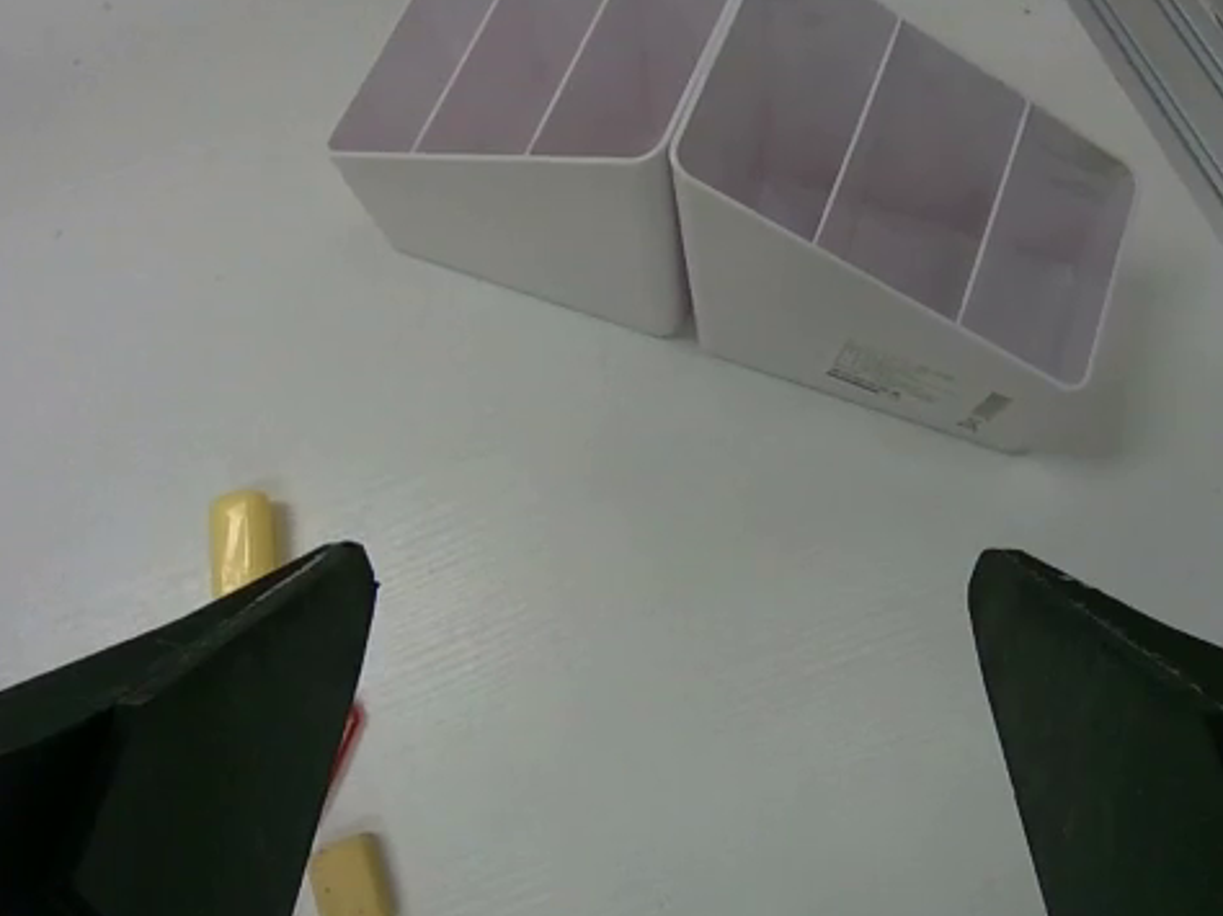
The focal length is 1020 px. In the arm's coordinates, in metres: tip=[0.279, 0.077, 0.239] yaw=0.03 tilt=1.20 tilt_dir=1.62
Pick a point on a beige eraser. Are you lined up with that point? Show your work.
Beige eraser: pixel (349, 870)
Spot straight below the gripper: (710, 704)
Gap right in the image ≈ -0.126 m
Gap up in the image ≈ -0.056 m
Image right, in the arm's axes = (cos(yaw), sin(yaw)) = (cos(0.03), sin(0.03)) = (1.000, 0.030)
Image up, in the arm's axes = (-sin(yaw), cos(yaw)) = (-0.030, 1.000)
Move = gap right × image right + gap up × image up = -0.126 × (1.000, 0.030) + (-0.056) × (-0.030, 1.000) = (-0.124, -0.060) m
Target = tip + move = (0.279, 0.077) + (-0.124, -0.060) = (0.155, 0.017) m
Length of the move = √((-0.124)² + (-0.060)²) = 0.138 m
Lined up (within 0.02 m)? 0.138 ≥ 0.02, so no
